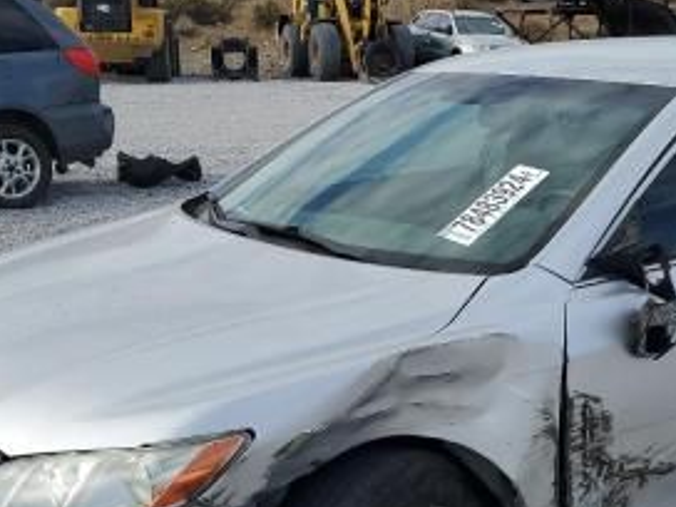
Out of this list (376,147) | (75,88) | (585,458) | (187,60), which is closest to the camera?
(585,458)

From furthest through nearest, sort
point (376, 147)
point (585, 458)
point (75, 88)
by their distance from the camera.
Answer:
point (75, 88) > point (376, 147) > point (585, 458)

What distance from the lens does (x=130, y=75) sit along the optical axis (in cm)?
2473

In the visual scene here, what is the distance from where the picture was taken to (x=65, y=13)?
24071 mm

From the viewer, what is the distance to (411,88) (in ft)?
13.8

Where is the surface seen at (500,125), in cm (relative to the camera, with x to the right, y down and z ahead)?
(46, -36, 371)

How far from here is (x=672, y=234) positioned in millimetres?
3281

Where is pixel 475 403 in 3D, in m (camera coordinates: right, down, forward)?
(0.30, 0.33, 2.86)

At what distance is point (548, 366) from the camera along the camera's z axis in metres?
2.95

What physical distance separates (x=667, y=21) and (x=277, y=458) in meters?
12.3

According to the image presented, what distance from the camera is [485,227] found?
3262 millimetres

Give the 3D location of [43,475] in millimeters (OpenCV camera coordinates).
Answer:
(-557, 423, 2521)

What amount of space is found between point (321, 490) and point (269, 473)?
14cm

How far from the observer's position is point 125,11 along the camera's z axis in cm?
2329

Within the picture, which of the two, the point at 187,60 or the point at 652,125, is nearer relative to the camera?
the point at 652,125

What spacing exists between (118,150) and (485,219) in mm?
10753

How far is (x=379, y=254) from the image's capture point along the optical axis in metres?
3.32

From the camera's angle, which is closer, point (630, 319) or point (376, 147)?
point (630, 319)

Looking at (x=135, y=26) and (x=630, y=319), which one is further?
(x=135, y=26)

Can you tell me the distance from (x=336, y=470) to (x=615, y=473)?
0.77 m

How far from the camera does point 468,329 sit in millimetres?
2892

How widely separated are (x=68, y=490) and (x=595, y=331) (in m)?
1.26

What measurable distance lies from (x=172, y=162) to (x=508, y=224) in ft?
32.8
